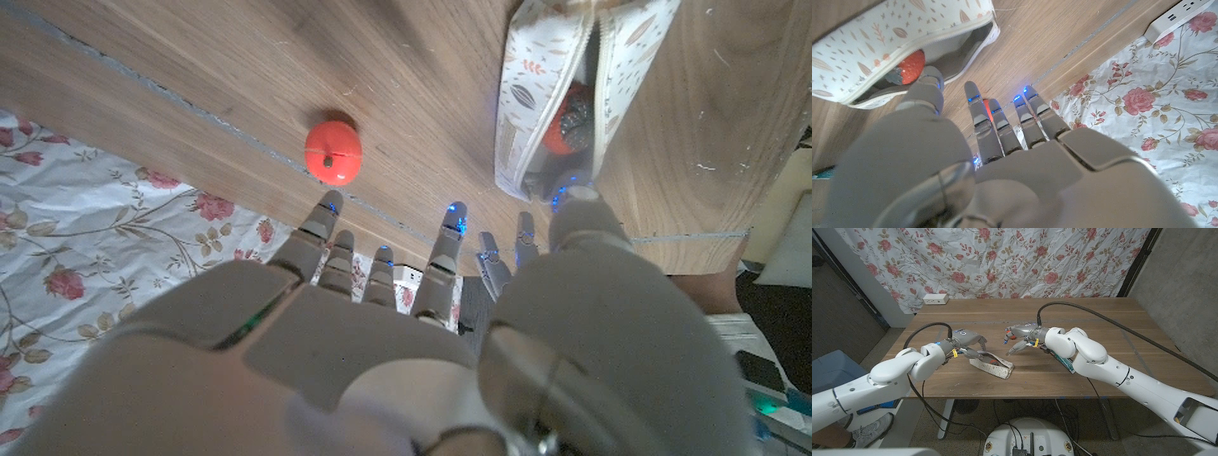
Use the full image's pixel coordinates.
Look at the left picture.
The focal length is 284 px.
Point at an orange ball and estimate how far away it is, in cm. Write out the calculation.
Position in the image: (332, 150)
Endpoints: (305, 153), (362, 153)
Apparent size = 362 - 305 = 57 px
Physical size ≈ 5.4 cm
Depth = focal length · physical size / apparent size = 284 · 5.4 / 57 = 26.9 cm
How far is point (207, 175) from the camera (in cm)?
46.1
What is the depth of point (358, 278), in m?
0.76
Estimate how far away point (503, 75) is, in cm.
20.6
